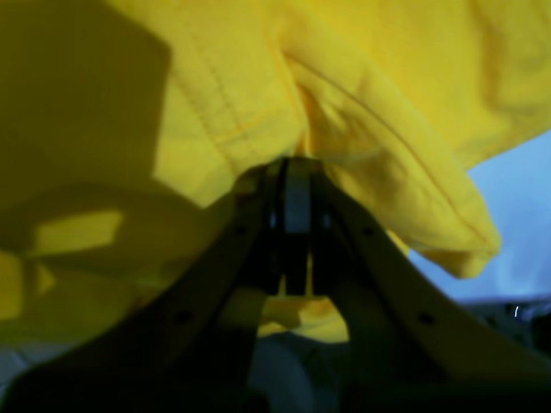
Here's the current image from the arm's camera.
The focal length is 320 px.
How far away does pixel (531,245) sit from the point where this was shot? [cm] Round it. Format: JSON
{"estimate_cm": 21}
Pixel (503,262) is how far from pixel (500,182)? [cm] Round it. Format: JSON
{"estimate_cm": 9}
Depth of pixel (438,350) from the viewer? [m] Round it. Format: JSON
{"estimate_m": 0.05}
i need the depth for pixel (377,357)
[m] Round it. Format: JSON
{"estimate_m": 0.07}
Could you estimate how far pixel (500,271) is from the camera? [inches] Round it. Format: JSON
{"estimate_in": 9}
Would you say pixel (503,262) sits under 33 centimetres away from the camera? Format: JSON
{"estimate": true}
